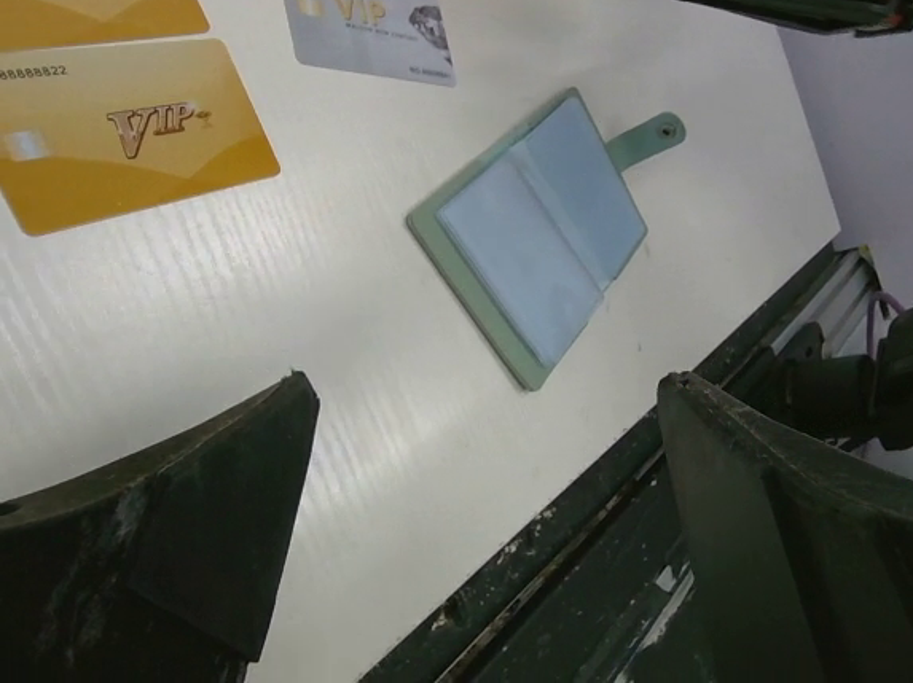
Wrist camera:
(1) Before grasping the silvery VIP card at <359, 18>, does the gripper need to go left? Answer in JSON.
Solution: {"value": true}
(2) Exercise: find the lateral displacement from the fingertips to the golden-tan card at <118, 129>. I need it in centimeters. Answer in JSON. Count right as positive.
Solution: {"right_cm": -12.2}
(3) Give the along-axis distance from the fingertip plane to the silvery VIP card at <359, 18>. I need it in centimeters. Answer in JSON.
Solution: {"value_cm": 19.6}
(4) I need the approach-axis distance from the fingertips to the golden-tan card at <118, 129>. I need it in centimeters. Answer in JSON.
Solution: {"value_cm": 9.2}
